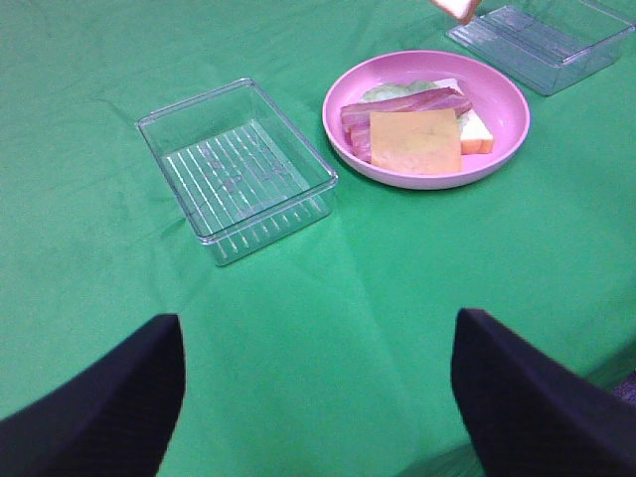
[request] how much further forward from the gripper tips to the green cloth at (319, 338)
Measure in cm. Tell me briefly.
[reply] 22.6 centimetres from the fingertips.
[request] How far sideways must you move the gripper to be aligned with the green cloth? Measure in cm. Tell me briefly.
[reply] I'd say 0.6 centimetres right.
